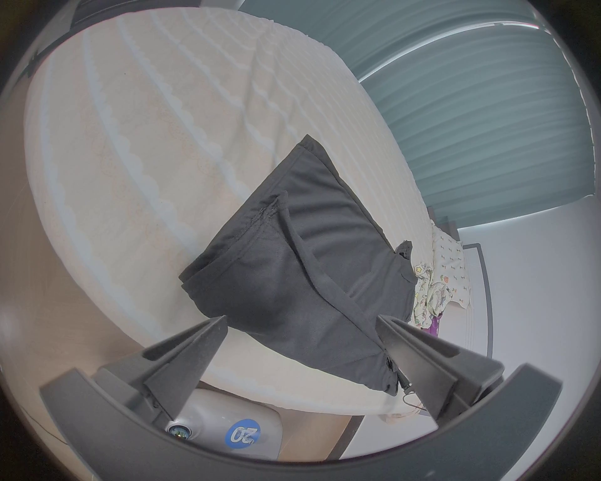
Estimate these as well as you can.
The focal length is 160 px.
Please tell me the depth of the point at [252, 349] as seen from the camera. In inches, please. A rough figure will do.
Close to 6 in.

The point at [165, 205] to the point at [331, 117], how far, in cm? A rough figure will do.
I'd say 41 cm.

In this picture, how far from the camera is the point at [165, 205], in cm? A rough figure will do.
The camera is 12 cm from the point at [165, 205].

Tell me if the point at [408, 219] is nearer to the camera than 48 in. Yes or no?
yes

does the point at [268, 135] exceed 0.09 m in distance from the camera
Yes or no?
yes

